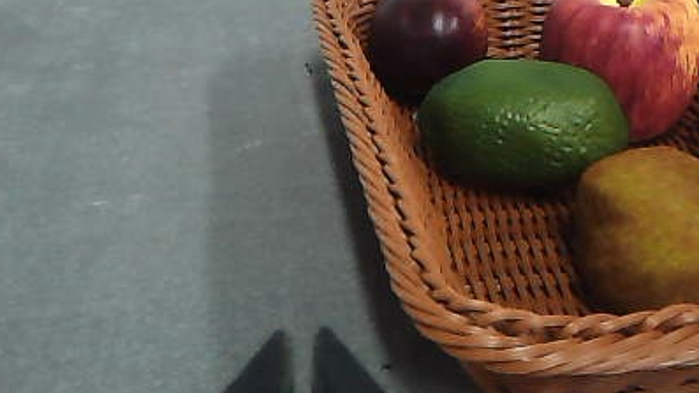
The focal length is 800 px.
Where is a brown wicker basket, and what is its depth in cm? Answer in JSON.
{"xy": [555, 358], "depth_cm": 20.3}
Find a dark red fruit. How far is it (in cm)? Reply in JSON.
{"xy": [426, 32], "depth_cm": 38.6}
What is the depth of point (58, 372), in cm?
28.2
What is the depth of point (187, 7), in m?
0.575
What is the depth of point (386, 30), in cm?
39.7
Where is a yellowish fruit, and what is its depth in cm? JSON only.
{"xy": [669, 228], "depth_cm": 25.5}
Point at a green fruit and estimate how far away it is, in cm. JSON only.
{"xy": [523, 118], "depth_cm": 31.5}
